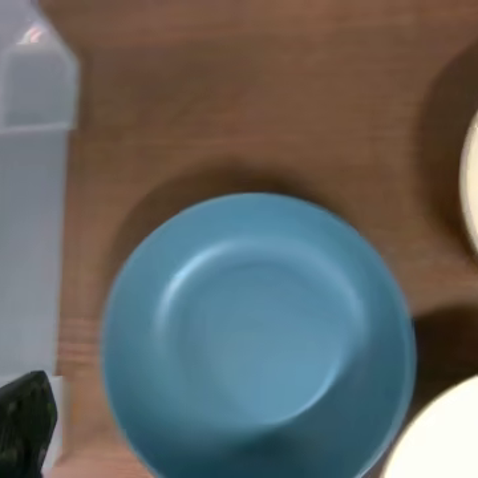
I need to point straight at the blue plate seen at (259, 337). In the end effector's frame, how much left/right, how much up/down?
0.002 meters left, 0.131 meters down.
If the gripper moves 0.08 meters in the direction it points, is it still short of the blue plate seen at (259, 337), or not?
Yes.
